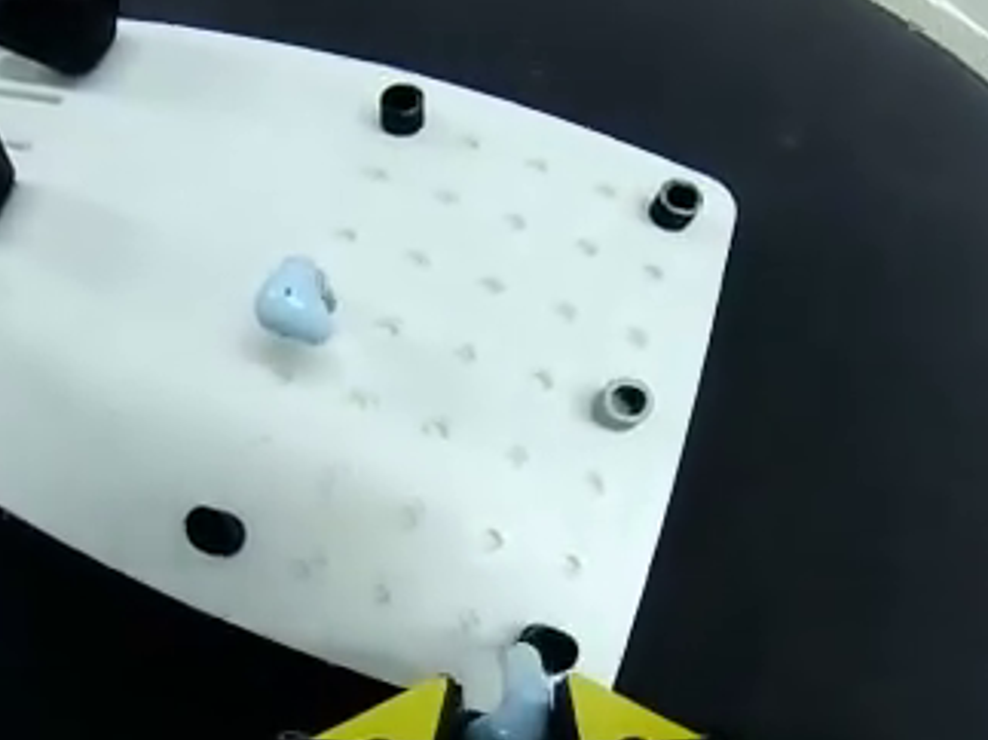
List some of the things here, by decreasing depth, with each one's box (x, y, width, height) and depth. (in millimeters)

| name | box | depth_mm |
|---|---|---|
| black cylinder | [648, 180, 52, 52] | 169 |
| gray cylinder | [590, 379, 62, 52] | 159 |
| black cylinder | [379, 83, 46, 55] | 159 |
| black cylinder | [517, 624, 61, 52] | 142 |
| black cylinder | [184, 505, 61, 52] | 132 |

